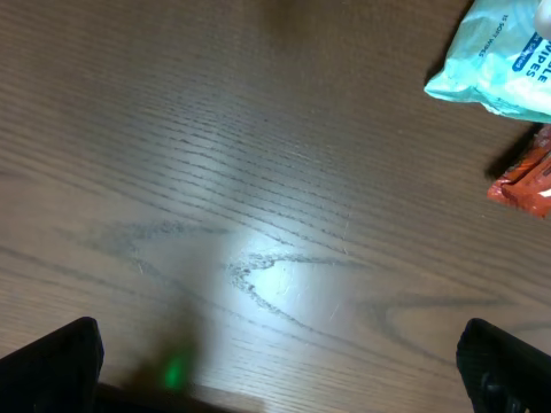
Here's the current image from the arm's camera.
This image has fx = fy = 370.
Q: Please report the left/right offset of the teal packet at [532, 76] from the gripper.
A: 12.7 centimeters right.
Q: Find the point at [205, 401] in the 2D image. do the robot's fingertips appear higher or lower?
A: Higher.
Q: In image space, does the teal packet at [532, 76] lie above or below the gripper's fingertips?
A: Above.
